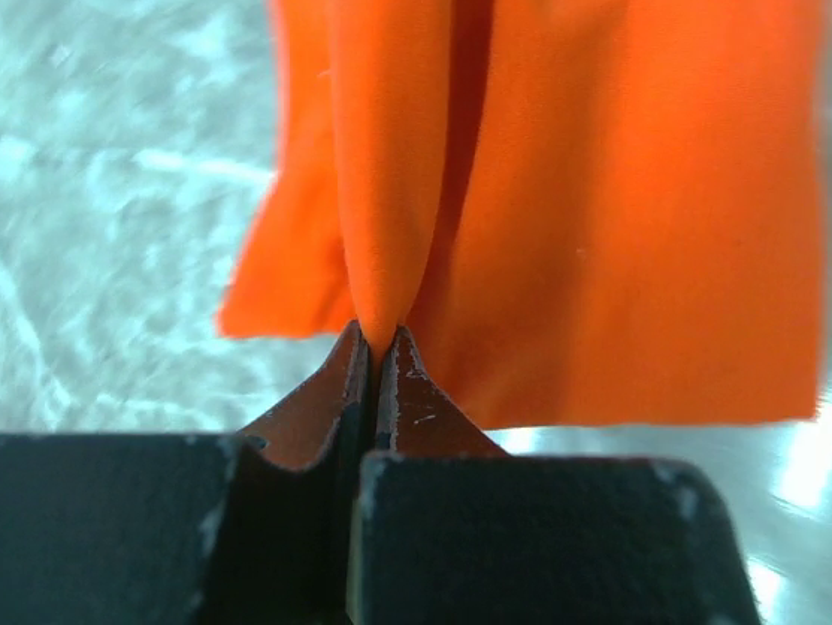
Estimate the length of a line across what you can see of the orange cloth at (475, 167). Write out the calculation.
Real size ≈ 20.7 cm
Opposite edges: (280, 167), (820, 167)
Apparent size = 820 − 280 = 540 px
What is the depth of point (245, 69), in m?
0.279
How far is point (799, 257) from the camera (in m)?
0.190
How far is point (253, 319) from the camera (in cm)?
27.4
